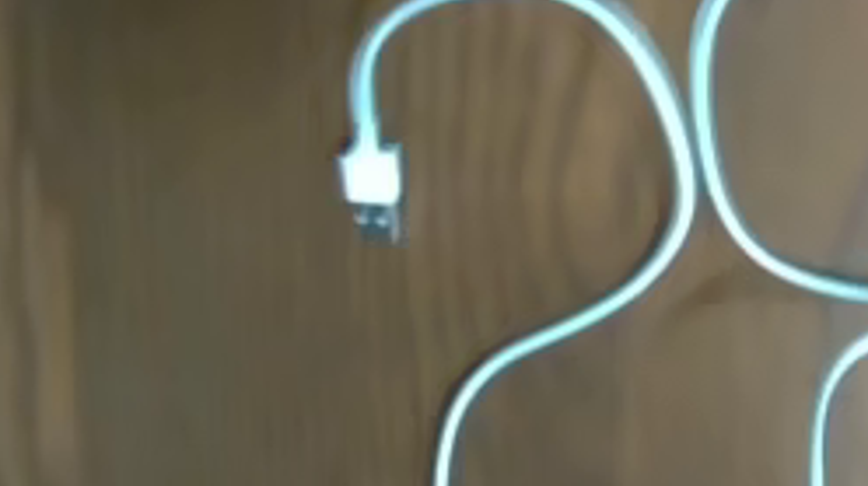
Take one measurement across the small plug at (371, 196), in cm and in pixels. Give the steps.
True size: about 2.7 cm
Edge pixels: (371, 138), (371, 236)
Apparent size = 236 - 138 = 98 px
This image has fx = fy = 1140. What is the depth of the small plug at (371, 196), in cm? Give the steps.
Distance from the camera = focal length * true size / apparent size = 1140 * 2.7 / 98 = 31.4 cm
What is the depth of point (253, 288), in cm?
34.3
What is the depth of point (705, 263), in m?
0.29
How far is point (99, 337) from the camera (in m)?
0.37
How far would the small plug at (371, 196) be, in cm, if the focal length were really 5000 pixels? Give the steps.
Distance from the camera = focal length * true size / apparent size = 5000 * 2.7 / 98 = 137.8 cm
